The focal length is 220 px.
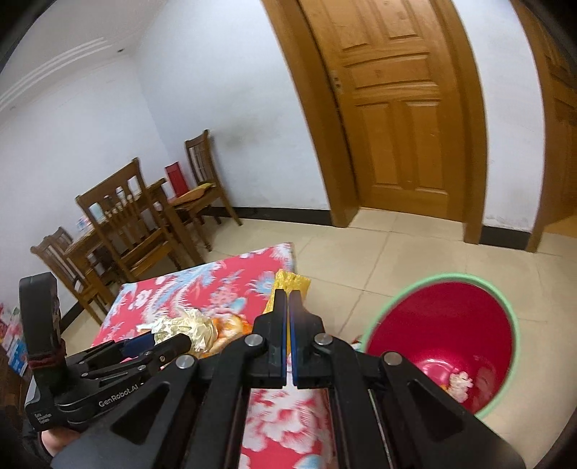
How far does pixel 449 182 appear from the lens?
1.037 meters

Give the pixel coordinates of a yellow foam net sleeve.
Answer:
(290, 285)

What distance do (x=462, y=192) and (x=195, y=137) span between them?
2213 millimetres

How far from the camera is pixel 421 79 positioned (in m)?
0.792

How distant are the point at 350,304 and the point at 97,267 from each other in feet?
6.862

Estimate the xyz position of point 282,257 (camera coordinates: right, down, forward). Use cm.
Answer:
(-0.8, 3.9, 46.5)

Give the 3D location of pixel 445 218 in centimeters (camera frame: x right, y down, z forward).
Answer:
(103.6, -13.7, 116.9)

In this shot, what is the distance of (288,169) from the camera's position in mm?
1484

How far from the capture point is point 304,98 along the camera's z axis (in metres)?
1.065

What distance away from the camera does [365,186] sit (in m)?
1.471

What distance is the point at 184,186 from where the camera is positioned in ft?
7.298

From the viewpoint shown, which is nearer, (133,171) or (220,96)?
(133,171)

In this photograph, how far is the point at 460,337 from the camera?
303 millimetres

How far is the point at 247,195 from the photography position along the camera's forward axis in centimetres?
189.7

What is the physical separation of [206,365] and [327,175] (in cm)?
134.5

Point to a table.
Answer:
(88, 245)

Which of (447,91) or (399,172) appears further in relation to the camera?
(399,172)

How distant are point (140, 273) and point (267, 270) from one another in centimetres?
104.2

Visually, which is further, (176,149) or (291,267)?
(176,149)
